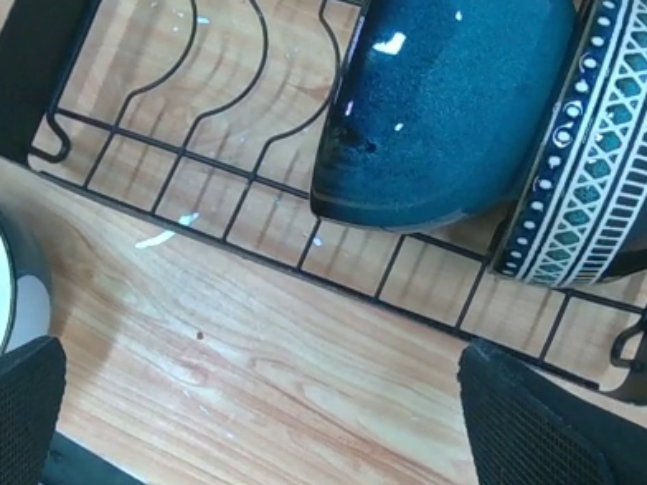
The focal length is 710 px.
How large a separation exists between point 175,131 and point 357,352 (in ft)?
0.453

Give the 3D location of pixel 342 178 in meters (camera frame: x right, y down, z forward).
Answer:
(0.006, -0.019, 0.220)

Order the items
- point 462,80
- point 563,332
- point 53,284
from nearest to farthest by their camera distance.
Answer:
1. point 462,80
2. point 563,332
3. point 53,284

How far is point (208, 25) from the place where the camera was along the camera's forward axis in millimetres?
351

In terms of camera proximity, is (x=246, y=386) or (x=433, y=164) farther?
(x=246, y=386)

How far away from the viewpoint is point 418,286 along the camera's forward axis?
0.322 meters

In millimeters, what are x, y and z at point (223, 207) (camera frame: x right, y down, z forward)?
(-48, -17, 338)

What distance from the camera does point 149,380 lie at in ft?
1.089

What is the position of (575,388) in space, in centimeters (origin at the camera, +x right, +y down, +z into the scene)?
(10.7, 6.3, 30.7)

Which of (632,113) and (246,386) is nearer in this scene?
(632,113)

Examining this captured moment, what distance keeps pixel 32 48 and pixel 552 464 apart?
0.919 feet

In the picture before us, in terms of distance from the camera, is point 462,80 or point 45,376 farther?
point 462,80

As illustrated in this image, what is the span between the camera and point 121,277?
340 mm

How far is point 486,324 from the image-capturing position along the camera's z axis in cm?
31.6

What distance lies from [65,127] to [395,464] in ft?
0.751

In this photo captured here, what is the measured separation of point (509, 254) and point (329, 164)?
6.7 centimetres

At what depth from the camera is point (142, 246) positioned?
13.41 inches

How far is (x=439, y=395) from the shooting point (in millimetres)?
315

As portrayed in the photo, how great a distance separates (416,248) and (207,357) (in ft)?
0.359

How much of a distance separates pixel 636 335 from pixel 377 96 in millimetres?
178

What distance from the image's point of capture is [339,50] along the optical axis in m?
0.341

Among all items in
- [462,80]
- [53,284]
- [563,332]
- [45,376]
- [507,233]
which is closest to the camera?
[45,376]

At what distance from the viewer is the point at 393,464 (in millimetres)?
314
